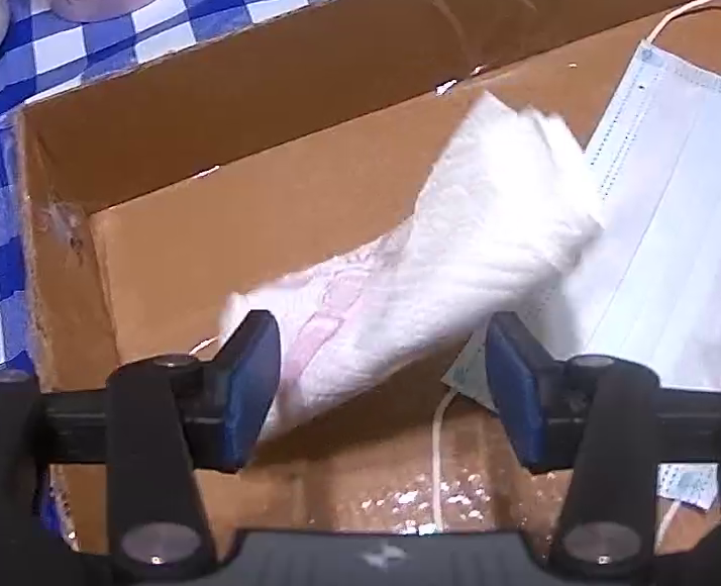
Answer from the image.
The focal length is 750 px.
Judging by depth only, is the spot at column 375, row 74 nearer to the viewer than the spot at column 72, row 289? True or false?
false
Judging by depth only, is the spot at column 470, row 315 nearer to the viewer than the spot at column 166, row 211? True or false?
true
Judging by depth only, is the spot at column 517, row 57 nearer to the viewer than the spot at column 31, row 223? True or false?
false
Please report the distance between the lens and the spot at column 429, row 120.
roughly 290mm
